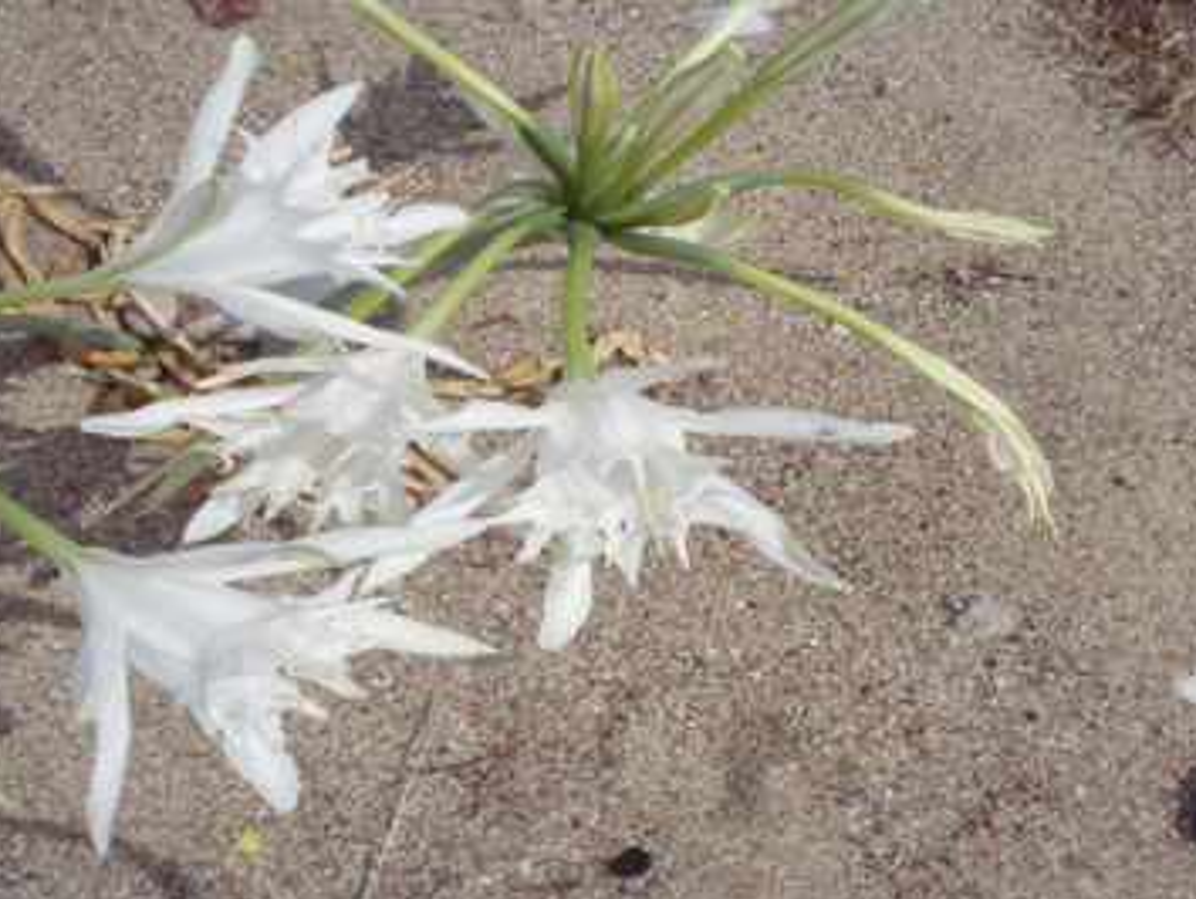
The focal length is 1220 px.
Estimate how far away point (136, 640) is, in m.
0.226
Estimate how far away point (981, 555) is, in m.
0.361
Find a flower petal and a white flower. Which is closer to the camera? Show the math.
Flower petal: at (309, 552), depth ~ 21.9 cm
White flower: at (616, 481), depth ~ 26.1 cm
Compare the depths: 21.9 < 26.1
Answer: flower petal
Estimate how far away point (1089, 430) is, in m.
0.383
